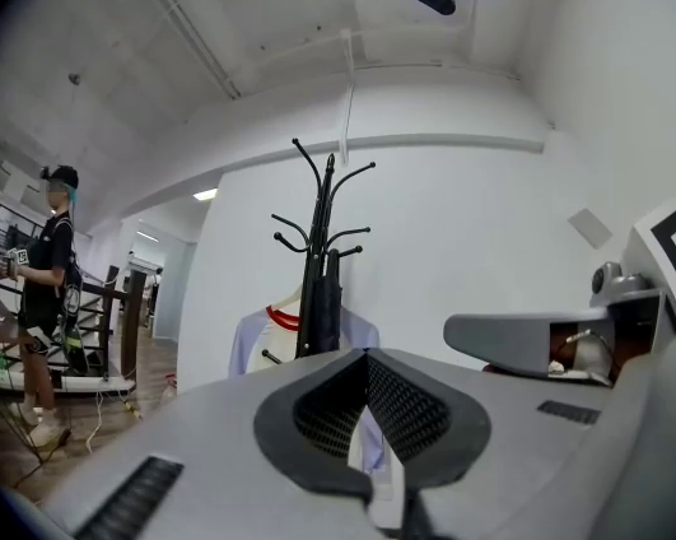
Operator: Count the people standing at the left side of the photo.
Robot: There is one person standing at the left.
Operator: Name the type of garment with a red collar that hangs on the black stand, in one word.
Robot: Shirt
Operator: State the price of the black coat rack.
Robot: Can't tell from the photo.
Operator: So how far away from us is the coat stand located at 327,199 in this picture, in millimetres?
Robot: 625
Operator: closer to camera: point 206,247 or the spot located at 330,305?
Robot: spot located at 330,305
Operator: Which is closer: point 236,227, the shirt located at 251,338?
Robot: shirt located at 251,338
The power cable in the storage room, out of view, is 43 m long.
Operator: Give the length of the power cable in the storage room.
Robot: 43 m
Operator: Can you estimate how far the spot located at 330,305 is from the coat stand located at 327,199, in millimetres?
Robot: 350
